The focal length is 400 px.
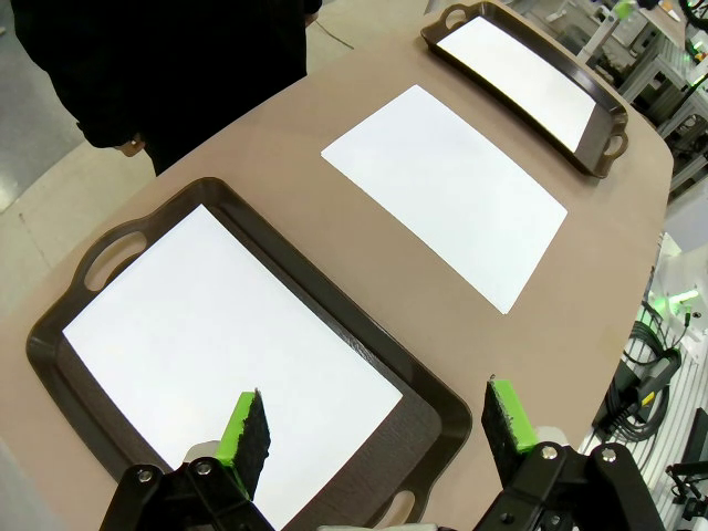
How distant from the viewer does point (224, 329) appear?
0.38 m

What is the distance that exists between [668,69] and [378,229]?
6.404 ft

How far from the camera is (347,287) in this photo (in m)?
0.42

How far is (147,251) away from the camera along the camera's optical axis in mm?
387

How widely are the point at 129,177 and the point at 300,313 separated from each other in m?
1.32

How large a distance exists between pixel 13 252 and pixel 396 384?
62.25 inches

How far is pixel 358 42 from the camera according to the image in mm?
1876

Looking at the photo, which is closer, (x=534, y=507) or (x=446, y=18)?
(x=534, y=507)

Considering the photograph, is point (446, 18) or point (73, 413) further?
point (446, 18)

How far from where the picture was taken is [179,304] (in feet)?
1.23

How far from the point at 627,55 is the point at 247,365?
3808mm

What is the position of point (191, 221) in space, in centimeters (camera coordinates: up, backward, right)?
(5.3, -40.7, -17.4)

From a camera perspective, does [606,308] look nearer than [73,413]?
No

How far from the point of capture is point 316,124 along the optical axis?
49.4cm

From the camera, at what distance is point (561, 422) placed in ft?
1.35

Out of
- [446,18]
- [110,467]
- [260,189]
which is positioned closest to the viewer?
[110,467]

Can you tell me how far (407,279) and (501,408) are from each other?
0.33m

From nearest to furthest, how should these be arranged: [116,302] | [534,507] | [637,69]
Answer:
[534,507] < [116,302] < [637,69]

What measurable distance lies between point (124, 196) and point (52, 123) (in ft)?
2.14

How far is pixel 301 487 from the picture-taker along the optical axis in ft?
1.10

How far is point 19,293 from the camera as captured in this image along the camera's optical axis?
111.6 cm

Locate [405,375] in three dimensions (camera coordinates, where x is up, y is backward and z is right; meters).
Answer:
(-0.105, -0.389, 0.052)

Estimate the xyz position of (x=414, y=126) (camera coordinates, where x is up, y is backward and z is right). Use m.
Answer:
(0.199, -0.525, 0.084)
